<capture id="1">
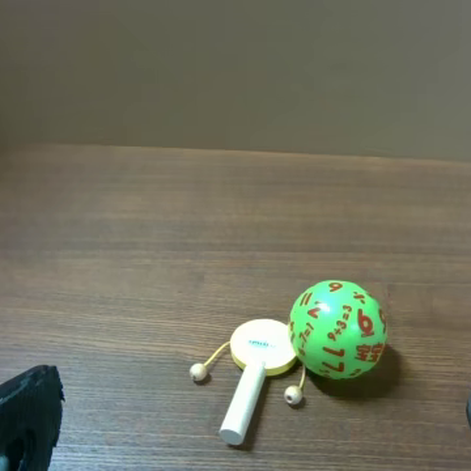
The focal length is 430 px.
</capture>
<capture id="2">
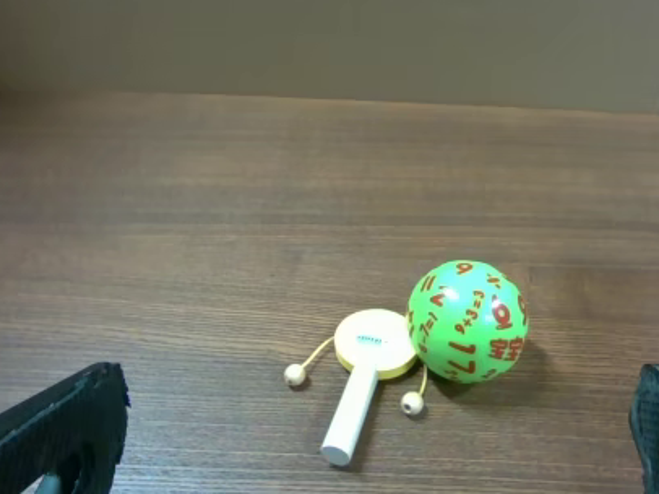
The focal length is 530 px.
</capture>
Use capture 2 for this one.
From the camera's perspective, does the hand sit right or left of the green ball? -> left
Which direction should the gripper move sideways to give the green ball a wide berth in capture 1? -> left
